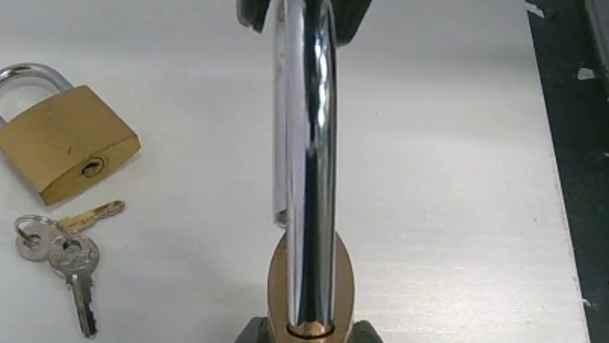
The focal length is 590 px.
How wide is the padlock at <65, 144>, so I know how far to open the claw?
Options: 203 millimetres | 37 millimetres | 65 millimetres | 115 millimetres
37 millimetres

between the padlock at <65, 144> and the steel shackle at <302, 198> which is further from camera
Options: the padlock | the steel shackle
the padlock

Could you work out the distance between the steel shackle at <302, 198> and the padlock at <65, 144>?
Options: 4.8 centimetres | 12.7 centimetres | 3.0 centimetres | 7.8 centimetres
12.7 centimetres

